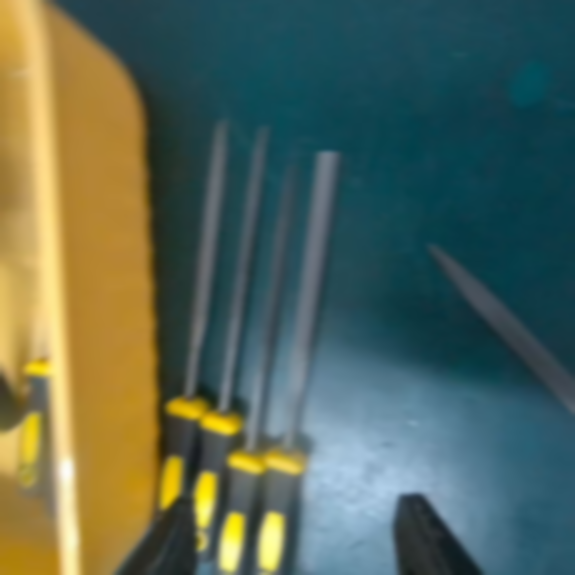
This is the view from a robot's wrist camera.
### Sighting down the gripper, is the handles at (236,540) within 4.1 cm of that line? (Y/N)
N

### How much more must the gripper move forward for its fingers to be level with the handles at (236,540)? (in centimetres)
4.9 cm

